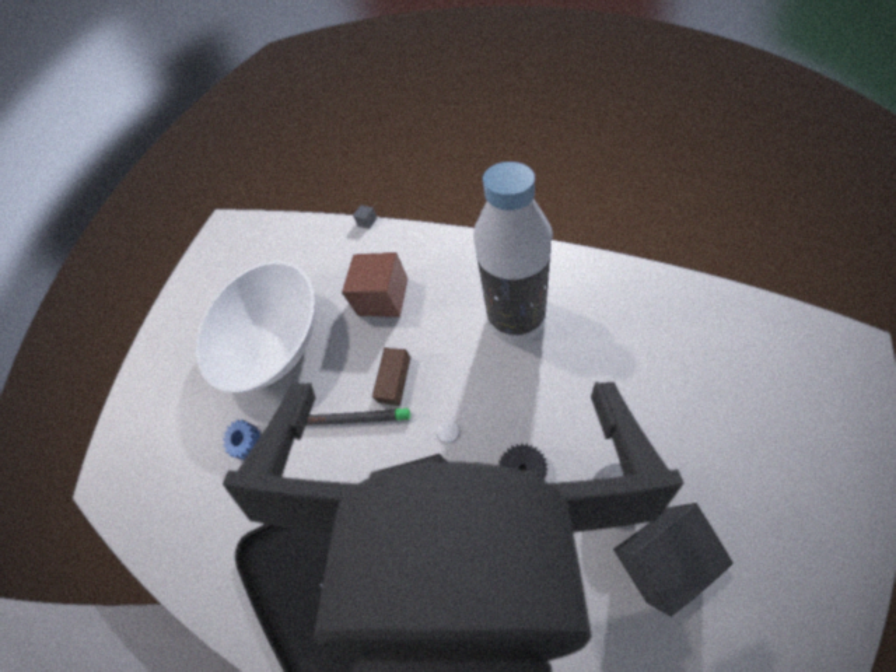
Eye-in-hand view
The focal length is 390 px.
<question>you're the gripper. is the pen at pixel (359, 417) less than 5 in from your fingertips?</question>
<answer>No.</answer>
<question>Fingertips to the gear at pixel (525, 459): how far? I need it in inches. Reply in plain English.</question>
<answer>About 6.5 in from the gear at pixel (525, 459).</answer>
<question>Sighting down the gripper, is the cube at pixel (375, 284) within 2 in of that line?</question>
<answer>No.</answer>
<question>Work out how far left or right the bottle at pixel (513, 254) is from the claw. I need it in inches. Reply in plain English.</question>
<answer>Estimate: 1.5 in to the right.</answer>
